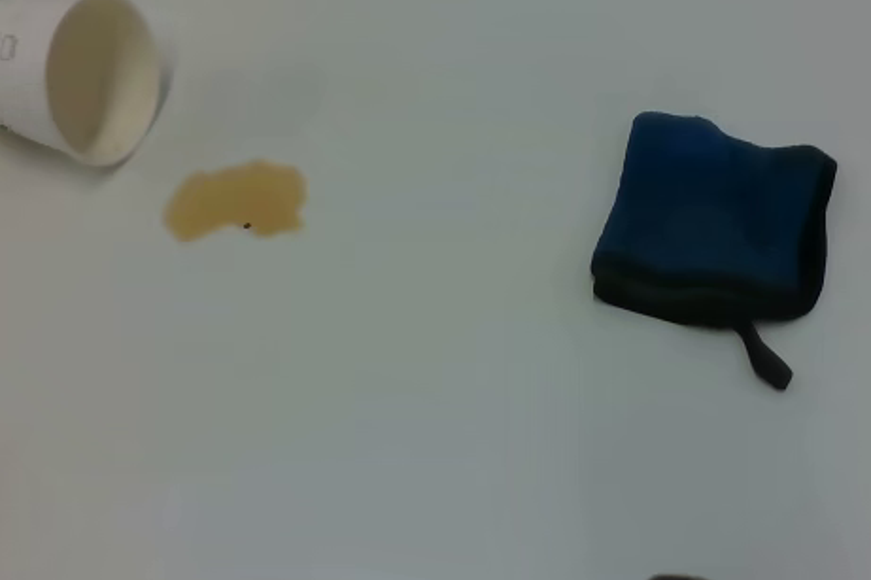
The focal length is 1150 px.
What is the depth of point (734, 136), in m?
0.604
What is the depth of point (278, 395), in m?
0.534
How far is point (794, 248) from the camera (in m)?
0.540
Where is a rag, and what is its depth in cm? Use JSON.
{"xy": [713, 218], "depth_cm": 55.1}
